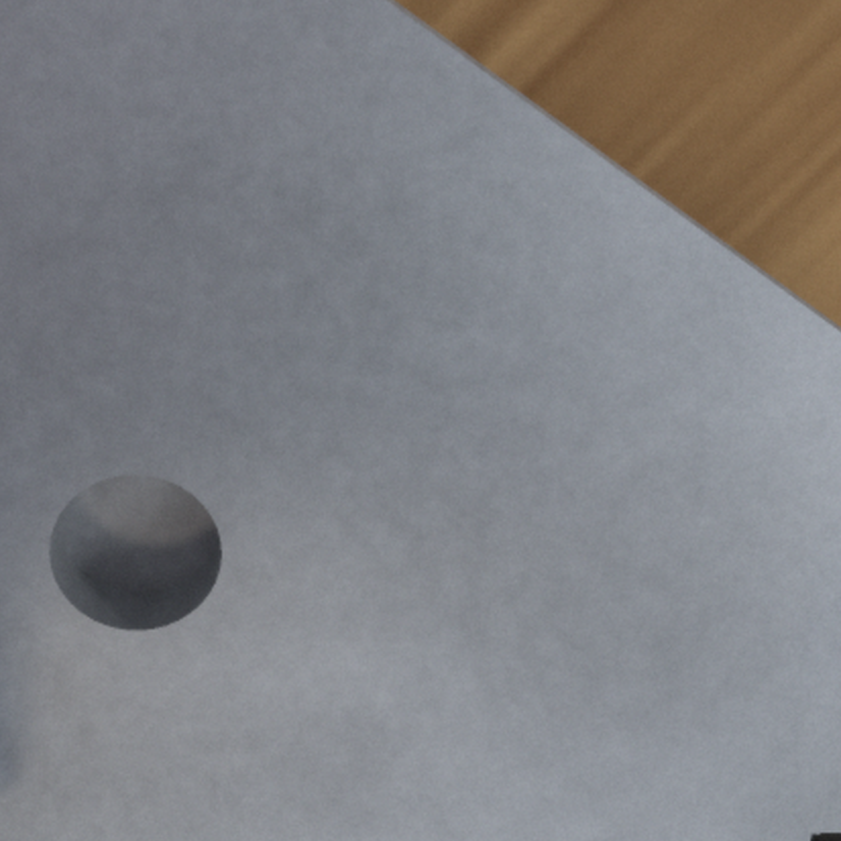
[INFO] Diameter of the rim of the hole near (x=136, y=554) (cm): 2
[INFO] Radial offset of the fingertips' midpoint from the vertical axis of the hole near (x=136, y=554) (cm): 4
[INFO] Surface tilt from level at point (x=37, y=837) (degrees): 0
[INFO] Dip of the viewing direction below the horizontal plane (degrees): 70
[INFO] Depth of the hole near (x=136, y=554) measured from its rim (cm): 1
